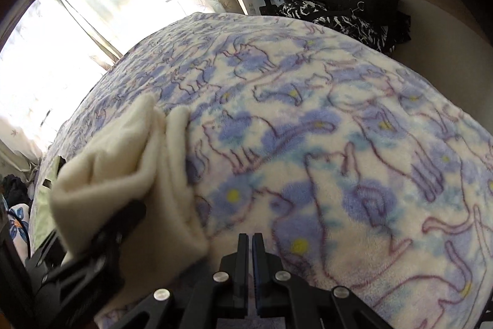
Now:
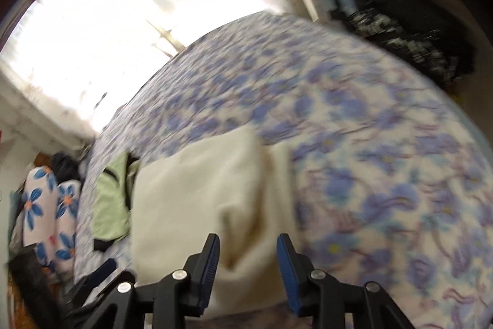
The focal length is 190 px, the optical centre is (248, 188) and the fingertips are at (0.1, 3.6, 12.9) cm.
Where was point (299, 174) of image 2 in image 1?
[195, 130]
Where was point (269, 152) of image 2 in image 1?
[167, 118]
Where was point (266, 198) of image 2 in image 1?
[145, 149]
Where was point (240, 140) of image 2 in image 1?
[135, 105]
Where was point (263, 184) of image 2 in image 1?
[146, 138]
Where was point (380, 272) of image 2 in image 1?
[306, 212]
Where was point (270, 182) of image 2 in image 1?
[156, 136]
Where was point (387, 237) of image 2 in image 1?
[301, 166]
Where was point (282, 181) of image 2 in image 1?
[172, 136]
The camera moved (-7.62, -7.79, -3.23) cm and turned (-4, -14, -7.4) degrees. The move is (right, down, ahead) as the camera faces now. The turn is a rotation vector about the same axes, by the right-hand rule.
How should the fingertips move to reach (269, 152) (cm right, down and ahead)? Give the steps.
Match in image 1: (167, 118)
Lens distortion: too large to triangulate
Depth ~ 28.8 cm
Right of the camera ~ 3.3 cm
Down from the camera ~ -5.6 cm
From the fingertips = (right, down, depth) - fingertips = (3.3, -5.6, 28.8) - (0.1, 3.6, 12.9) = (3.2, -9.2, 15.9) cm
Between the fingers? no
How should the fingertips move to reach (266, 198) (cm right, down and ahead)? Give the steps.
Match in image 1: (145, 149)
Lens distortion: large, but it has little effect on this depth
With the camera's turn undone = (145, 149) rotated by (4, 14, 7.4) degrees = (204, 130)
Parallax in y = 130 - 198 = -68 px
Pixels from centre = 130 - 188 = -58 px
Depth = (focal length * move down - pixels from centre * move ahead) / parallax = (190 * (-7.79) - (-58) * (-3.23)) / (-68) = (-1480.1 - 187.34) / (-68) = -1667.44 / (-68) = 24.5 cm
Right of the camera = (x - centre x) * depth / focal length = (266 - 248) * 24.5 / 190 = 2.3 cm
Down from the camera = (y - centre y) * depth / focal length = (198 - 188) * 24.5 / 190 = 1.3 cm
From the fingertips = (right, down, depth) - fingertips = (2.3, 1.3, 24.5) - (0.1, 3.6, 12.9) = (2.2, -2.3, 11.6) cm
Between the fingers? no
